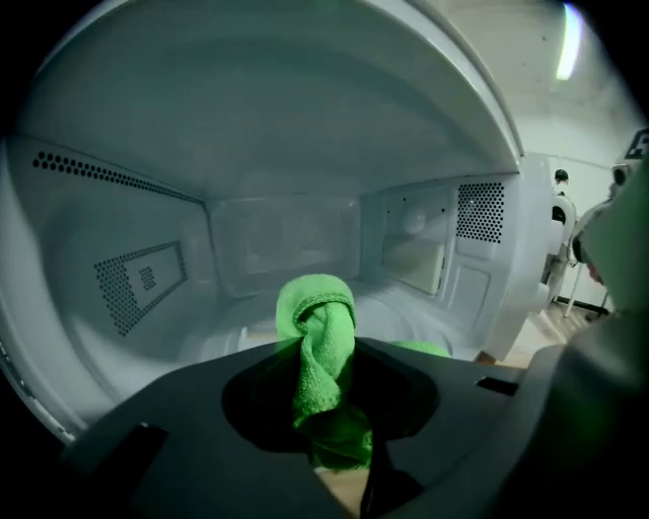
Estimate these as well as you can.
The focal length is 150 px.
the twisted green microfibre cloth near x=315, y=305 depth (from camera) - 8.4 centimetres
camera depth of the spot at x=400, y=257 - 22.4 centimetres
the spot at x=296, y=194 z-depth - 24.0 centimetres
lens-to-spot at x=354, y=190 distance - 23.8 centimetres
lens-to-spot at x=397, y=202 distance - 21.4 centimetres
